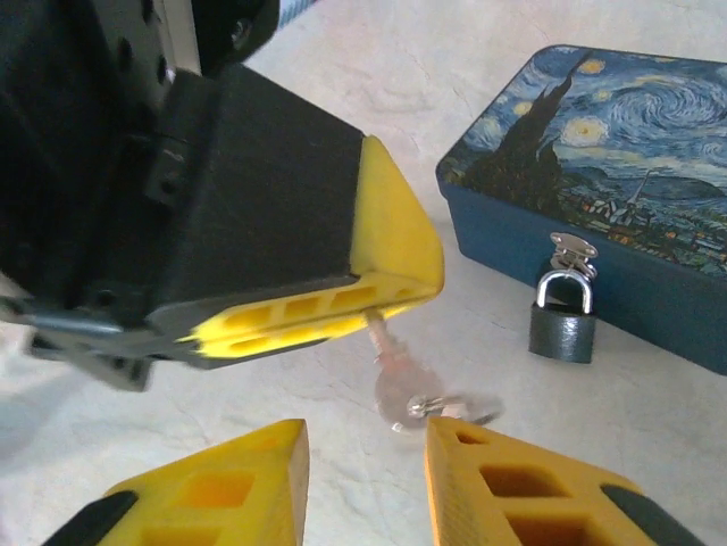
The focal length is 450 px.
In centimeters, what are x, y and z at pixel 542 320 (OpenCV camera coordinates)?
(9.8, 2.4, 23.6)

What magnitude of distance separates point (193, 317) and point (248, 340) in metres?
0.03

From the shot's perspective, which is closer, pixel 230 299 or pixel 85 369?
pixel 230 299

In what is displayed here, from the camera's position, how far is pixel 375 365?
0.921 feet

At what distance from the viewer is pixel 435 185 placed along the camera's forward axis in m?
0.35

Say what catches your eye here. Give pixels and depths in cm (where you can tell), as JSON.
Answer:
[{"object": "key", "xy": [398, 388]}, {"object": "small ring", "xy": [437, 403]}, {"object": "tin", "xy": [619, 193], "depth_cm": 20.6}, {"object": "padlock", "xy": [562, 324], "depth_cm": 23.0}, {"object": "clasp", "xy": [570, 254], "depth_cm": 21.8}]

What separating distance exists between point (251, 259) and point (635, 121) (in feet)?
0.75

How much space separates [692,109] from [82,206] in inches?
10.42

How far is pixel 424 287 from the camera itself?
10.5 centimetres

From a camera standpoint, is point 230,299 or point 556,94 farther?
point 556,94

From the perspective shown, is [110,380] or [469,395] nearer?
[110,380]

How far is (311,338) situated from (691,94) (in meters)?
0.23

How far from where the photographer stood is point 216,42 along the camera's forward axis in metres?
0.14

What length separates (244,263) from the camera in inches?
3.19

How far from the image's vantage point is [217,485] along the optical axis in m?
0.07

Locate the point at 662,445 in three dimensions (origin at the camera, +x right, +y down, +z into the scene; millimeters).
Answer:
(144, 81, 209)

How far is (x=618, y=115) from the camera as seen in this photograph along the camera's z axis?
232 mm

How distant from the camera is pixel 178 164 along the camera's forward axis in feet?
0.30
